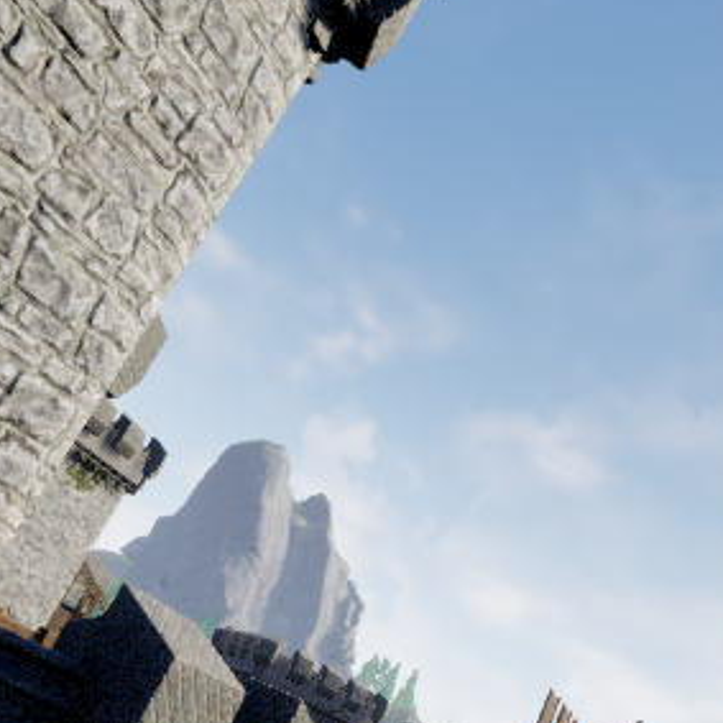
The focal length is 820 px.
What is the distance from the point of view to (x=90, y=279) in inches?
365

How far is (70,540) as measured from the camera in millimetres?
46815

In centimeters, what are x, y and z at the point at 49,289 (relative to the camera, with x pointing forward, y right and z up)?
(890, -310, 59)

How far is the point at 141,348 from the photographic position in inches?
683

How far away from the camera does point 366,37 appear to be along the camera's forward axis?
480 inches

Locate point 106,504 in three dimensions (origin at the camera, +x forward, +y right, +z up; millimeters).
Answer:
(48577, -14825, -8810)

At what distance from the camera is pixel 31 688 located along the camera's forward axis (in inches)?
320

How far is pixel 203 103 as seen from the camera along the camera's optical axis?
10.3m

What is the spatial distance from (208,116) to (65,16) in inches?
73.1

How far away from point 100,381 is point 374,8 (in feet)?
20.3

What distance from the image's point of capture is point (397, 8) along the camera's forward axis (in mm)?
12115

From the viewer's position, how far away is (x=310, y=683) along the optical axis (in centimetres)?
5615

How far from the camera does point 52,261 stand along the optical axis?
8.91 meters

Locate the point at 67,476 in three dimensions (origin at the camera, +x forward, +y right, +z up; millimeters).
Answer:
(46530, -16146, -6842)

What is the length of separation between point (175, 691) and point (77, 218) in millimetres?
4946

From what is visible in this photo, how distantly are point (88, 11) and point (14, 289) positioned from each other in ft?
9.19

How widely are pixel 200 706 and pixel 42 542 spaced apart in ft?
134
